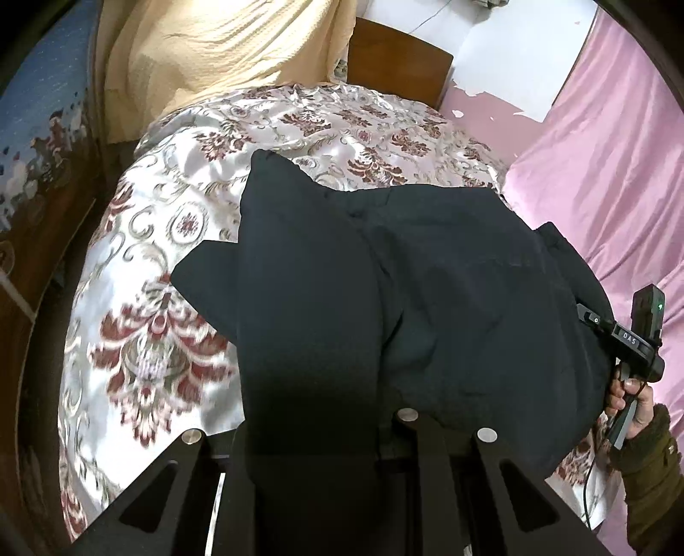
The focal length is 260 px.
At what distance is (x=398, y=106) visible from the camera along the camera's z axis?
110.9 cm

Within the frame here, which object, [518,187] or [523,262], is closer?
[523,262]

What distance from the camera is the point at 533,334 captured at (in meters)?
0.145

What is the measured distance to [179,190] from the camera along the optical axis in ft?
1.092

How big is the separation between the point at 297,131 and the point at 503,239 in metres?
0.583

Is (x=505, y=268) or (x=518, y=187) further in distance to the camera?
(x=518, y=187)

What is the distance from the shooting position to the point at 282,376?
0.091 metres

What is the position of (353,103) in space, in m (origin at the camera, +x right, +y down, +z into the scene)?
(0.073, -0.925, 1.001)

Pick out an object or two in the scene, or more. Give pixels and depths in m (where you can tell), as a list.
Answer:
- bed [141, 342]: 0.199 m
- black garment [385, 300]

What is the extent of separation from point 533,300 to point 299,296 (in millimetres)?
169

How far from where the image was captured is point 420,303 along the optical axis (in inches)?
5.75

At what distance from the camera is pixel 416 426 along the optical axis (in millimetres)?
74

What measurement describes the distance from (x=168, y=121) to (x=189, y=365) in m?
0.629

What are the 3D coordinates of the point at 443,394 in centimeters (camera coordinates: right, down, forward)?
(5.5, 5.1, 12.5)

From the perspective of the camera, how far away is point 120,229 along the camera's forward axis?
264mm

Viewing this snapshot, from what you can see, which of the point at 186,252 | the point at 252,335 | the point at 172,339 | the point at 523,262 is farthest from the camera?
the point at 186,252

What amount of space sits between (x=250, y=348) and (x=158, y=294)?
0.218 metres

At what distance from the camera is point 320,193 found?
0.163 meters
